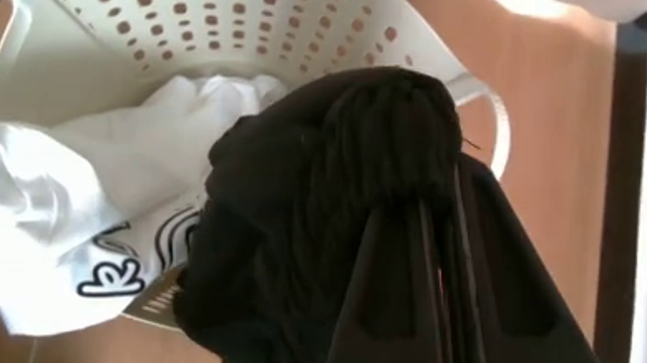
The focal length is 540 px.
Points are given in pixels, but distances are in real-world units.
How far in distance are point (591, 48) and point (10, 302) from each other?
94.7cm

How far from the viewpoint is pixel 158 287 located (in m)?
0.45

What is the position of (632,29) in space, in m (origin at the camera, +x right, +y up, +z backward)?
(0.558, 0.277, -0.902)

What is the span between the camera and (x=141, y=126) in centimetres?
69.8

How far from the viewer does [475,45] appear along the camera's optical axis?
89.4 cm

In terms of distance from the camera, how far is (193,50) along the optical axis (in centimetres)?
74.2

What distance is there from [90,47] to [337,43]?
272mm

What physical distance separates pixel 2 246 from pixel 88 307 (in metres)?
0.07

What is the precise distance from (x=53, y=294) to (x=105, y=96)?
0.31 m

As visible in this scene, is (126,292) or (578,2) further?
(578,2)

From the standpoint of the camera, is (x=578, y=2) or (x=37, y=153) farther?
(x=578, y=2)

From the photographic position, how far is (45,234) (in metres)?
0.43

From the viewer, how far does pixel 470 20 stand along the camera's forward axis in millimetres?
905

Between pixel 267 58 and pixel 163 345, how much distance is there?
417 mm

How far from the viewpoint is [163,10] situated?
0.64 meters

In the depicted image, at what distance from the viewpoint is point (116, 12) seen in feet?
1.97

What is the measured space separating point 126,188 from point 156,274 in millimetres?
90

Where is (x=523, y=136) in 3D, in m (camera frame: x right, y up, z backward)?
(0.340, 0.076, -0.873)

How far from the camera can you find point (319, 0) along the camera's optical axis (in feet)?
2.03

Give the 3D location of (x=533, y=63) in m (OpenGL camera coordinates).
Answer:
(0.373, 0.209, -0.912)
